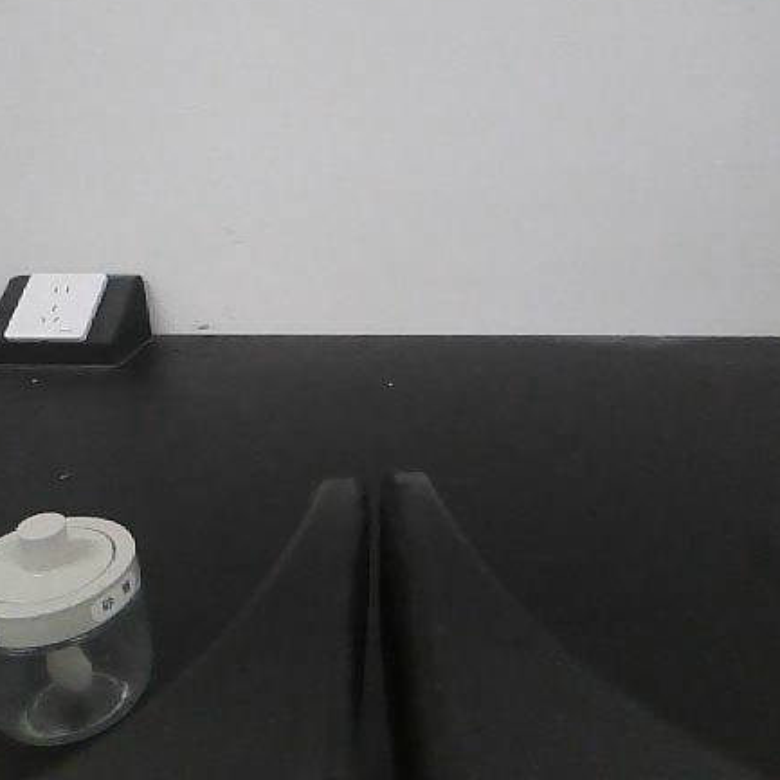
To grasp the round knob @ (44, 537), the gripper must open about 2 centimeters.
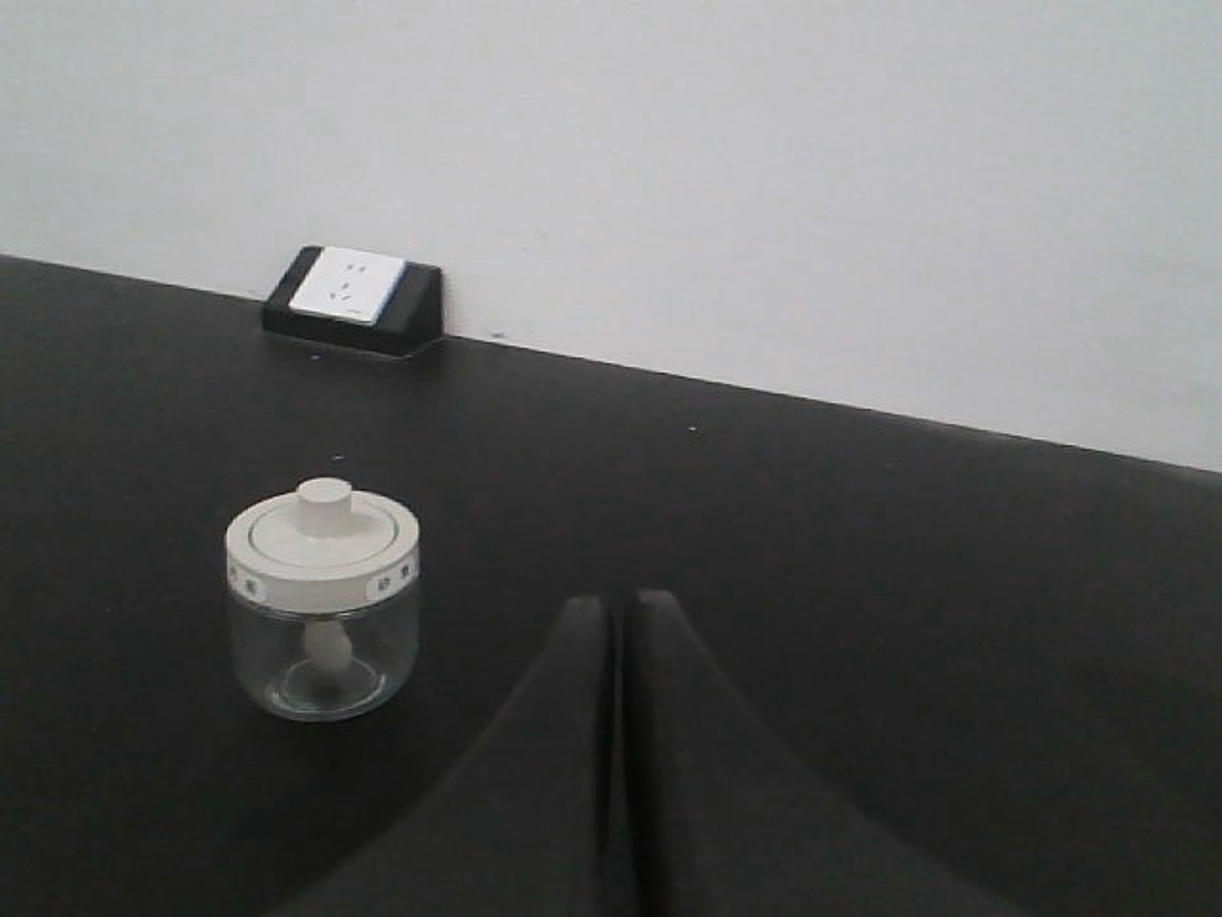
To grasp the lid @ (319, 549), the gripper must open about 8 centimeters.
